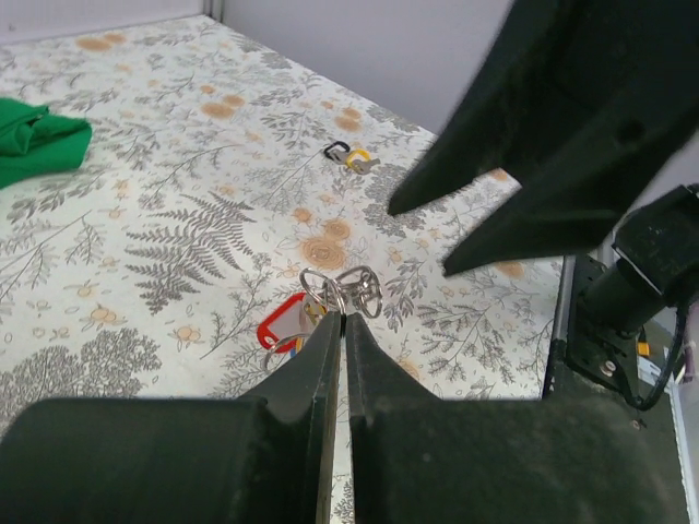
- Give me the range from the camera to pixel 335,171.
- 51 cm.
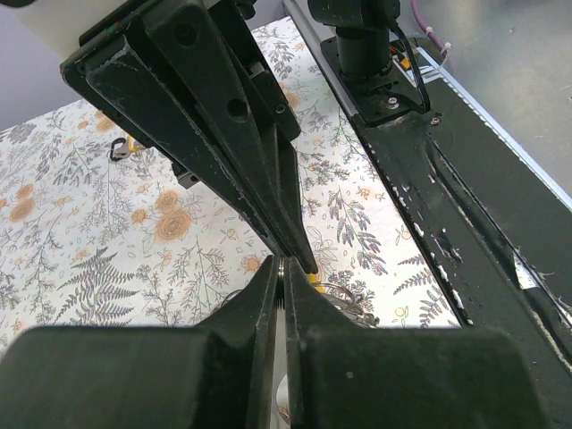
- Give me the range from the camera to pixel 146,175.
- 46 cm.
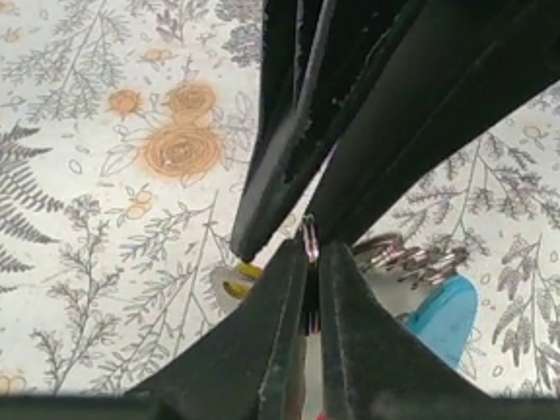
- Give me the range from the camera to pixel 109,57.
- 47 cm.
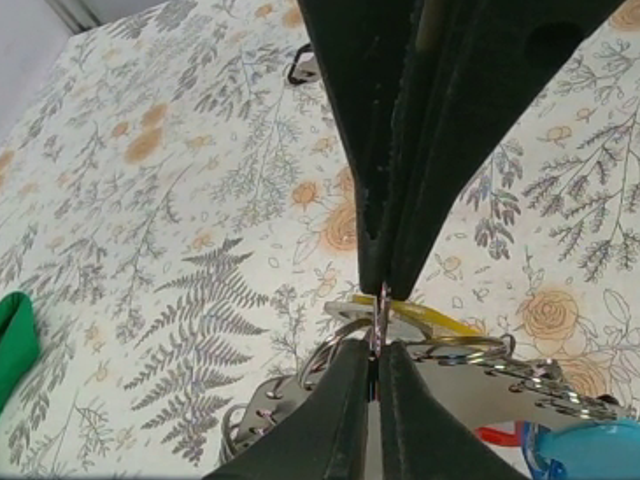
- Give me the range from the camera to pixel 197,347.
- 41 cm.
